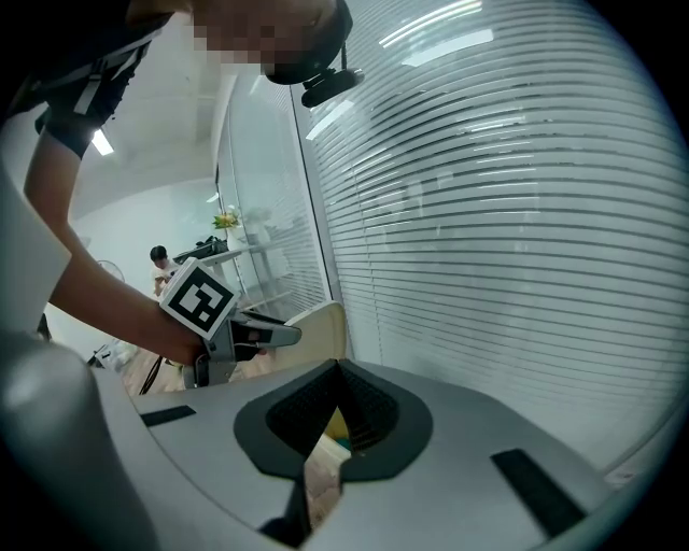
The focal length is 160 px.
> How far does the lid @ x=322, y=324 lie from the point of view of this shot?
About 12.0 inches.
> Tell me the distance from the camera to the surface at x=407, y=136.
About 9.2 inches.
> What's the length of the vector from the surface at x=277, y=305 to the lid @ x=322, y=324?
About 34.9 inches.
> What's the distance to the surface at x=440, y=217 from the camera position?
About 10.1 inches.
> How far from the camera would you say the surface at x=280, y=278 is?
About 33.7 inches.
